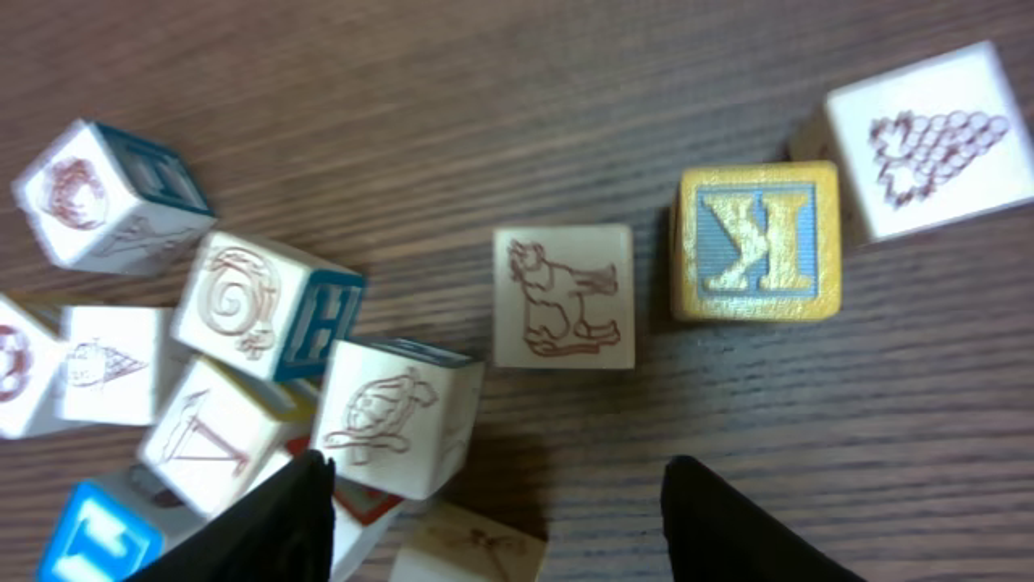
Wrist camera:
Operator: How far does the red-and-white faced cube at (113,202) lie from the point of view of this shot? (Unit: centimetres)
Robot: That's 14.0 centimetres.
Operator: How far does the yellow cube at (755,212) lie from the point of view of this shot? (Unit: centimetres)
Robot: That's 10.4 centimetres.
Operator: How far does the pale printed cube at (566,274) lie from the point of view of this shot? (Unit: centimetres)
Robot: That's 11.2 centimetres.
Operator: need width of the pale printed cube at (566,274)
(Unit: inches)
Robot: Just about 1.2 inches.
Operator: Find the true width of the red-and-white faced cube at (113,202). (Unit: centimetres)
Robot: It's about 4.6 centimetres across.
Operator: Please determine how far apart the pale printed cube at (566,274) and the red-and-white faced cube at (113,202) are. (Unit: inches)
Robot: Around 4.9 inches, point to point.
